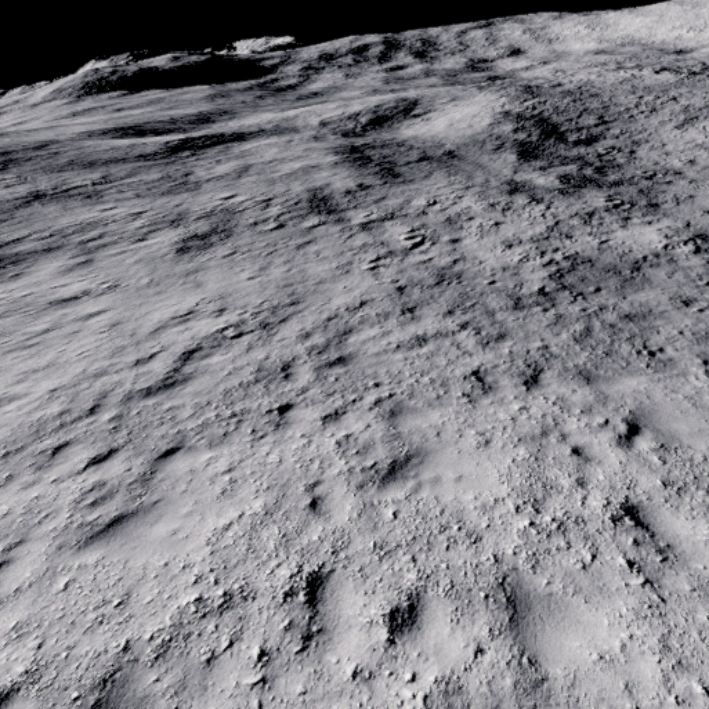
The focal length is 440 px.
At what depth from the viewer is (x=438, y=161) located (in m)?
35.3

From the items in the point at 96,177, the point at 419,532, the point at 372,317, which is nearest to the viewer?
the point at 419,532

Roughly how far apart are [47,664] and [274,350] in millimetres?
7760

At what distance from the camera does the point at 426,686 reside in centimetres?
389

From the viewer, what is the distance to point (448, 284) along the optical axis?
584 inches

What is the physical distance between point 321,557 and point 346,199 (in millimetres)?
24323

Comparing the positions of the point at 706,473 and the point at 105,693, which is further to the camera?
the point at 706,473

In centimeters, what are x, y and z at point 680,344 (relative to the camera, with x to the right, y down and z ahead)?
(744, -20, 1045)

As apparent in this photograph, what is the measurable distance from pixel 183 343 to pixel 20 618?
797cm

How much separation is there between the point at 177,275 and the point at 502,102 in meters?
50.5

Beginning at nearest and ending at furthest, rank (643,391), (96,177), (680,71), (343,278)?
(643,391)
(343,278)
(96,177)
(680,71)

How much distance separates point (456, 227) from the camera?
68.5ft

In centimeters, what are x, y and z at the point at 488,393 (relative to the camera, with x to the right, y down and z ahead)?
(262, 78, 878)

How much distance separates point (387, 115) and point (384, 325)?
5346cm

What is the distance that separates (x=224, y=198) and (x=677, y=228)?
80.2ft

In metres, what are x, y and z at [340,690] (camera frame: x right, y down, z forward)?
(-0.13, 3.05, 3.88)

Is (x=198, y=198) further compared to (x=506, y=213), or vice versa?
(x=198, y=198)

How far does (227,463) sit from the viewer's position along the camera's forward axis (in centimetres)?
713

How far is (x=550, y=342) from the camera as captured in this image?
10784mm

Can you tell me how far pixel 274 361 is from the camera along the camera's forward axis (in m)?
10.6

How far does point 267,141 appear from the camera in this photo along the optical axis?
1898 inches

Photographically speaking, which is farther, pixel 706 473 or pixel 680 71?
pixel 680 71

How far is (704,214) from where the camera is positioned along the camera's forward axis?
68.3 feet
